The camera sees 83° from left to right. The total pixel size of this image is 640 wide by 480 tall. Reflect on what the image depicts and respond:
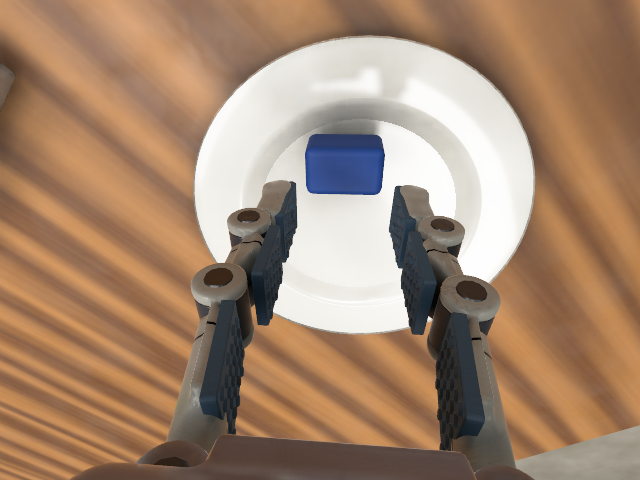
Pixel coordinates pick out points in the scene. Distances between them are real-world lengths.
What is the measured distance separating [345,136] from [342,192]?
3.0 cm

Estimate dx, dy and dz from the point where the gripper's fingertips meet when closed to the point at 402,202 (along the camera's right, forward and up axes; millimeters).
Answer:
(22, -5, 10)

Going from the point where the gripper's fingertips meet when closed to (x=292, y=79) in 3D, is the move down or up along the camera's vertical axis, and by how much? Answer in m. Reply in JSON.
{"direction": "up", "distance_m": 0.078}

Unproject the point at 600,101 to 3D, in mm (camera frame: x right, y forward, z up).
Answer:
(151, 193, 74)

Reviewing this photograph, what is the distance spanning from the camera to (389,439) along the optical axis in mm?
410

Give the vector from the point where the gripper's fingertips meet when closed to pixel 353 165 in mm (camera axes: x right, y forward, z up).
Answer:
(8, 39, 33)

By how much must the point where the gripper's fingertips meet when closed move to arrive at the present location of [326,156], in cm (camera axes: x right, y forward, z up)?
(-0.6, 3.7, 3.7)

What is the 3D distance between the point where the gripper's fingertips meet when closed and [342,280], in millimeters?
136

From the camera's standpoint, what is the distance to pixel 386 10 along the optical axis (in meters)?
0.176

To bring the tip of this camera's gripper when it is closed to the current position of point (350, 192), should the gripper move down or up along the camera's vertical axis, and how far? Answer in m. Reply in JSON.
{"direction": "up", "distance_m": 0.021}

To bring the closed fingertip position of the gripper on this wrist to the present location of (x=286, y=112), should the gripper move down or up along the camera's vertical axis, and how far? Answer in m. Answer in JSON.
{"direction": "up", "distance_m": 0.065}

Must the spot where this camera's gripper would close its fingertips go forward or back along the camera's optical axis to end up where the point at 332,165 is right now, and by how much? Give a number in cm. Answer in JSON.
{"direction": "forward", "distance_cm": 3.9}

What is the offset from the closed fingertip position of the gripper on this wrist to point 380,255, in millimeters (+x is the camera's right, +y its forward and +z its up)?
(34, 116, -15)

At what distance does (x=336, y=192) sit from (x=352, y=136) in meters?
0.031

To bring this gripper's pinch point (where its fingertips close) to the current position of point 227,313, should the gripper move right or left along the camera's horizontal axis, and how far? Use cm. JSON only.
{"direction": "left", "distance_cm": 3.2}

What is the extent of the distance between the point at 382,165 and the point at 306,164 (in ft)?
0.125

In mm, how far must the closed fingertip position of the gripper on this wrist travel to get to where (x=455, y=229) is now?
42

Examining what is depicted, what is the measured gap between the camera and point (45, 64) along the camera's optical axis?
202mm

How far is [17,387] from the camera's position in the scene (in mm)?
402

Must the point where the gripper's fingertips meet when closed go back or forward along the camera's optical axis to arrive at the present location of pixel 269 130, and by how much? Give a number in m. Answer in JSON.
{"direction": "forward", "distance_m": 0.061}
